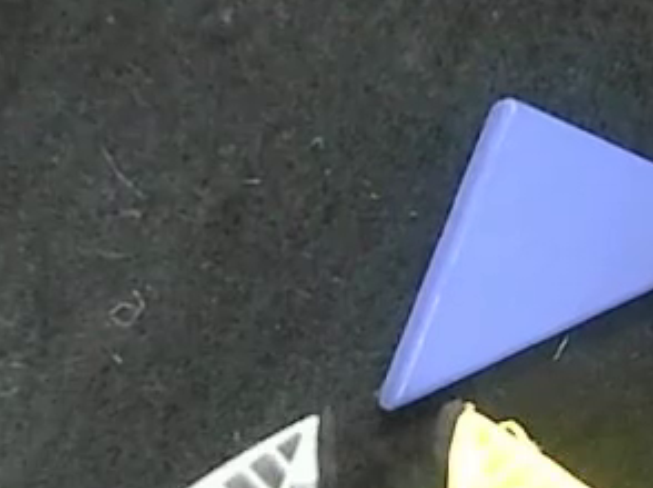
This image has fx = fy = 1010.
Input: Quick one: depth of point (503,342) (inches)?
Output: Its depth is about 6 in.
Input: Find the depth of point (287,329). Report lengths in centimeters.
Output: About 15 cm from the camera.
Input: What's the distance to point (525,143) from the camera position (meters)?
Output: It's 0.15 m away.
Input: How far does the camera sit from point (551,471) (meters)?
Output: Point (551,471) sits about 0.12 m away.
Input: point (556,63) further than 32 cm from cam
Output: no
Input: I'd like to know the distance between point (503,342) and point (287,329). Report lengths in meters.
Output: Looks like 0.03 m.
